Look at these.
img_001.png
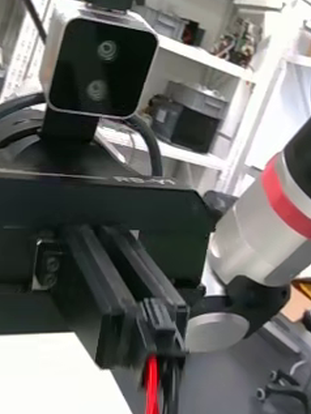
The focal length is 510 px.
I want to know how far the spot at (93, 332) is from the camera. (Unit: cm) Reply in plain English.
Roughly 16.2 centimetres.
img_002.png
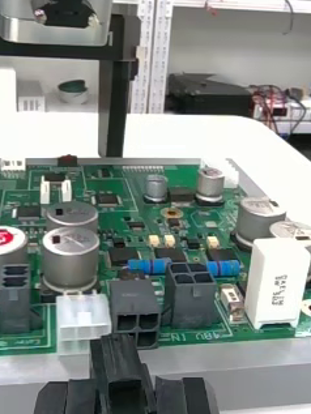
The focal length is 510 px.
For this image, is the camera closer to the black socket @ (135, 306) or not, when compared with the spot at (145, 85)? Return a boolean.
true
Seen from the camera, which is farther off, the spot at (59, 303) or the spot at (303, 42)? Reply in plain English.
The spot at (303, 42) is farther.
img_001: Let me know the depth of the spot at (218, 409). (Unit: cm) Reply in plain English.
Around 260.6 centimetres.
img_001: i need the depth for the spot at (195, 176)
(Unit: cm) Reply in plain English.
Close to 352.2 centimetres.
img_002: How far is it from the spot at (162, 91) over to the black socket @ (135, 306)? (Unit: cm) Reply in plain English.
Roughly 253.4 centimetres in a straight line.
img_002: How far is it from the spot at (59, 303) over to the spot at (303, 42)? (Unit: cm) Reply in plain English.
The distance is about 316.2 centimetres.
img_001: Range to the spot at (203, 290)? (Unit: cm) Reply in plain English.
That's 24.8 centimetres.
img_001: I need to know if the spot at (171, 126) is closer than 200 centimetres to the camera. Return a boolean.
false
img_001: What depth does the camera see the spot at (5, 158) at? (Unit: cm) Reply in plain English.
I'd estimate 23.0 centimetres.
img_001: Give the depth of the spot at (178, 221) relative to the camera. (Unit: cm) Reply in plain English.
Around 23.1 centimetres.
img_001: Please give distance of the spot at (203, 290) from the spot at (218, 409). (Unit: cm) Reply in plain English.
roughly 255.7 centimetres
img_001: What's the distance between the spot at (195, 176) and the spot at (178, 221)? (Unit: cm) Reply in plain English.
Best guess: 330.9 centimetres.
